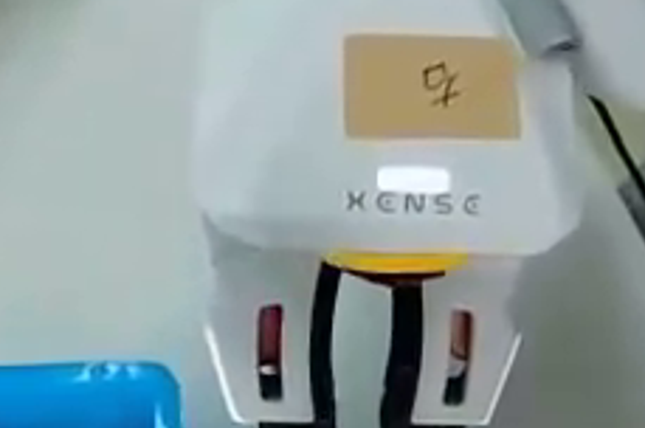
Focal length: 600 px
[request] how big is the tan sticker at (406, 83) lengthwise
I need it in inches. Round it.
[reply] 1 in
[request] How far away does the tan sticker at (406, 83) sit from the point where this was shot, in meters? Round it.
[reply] 0.08 m
